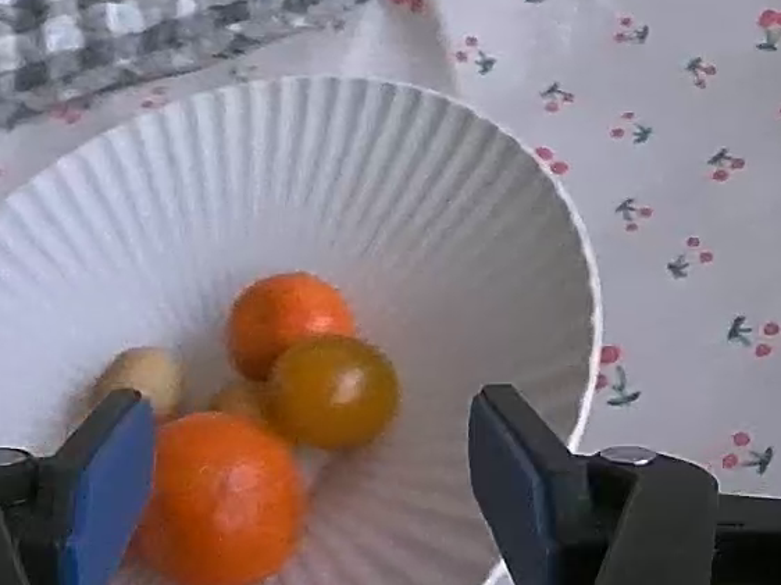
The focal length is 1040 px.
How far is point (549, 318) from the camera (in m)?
0.234
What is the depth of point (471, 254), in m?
0.268
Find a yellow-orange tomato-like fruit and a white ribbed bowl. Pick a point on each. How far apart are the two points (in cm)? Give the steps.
Yellow-orange tomato-like fruit: at (330, 389), depth ≈ 24.2 cm
White ribbed bowl: at (384, 188), depth ≈ 29.8 cm
Difference in the image plane ≈ 4.9 cm
Depth difference = 29.8 - 24.2 = 5.6 cm
Total distance = sqrt(difference in the image plane^2 + depth difference^2) = sqrt(4.9^2 + 5.6^2) = 7.4 cm
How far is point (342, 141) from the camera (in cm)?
31.1
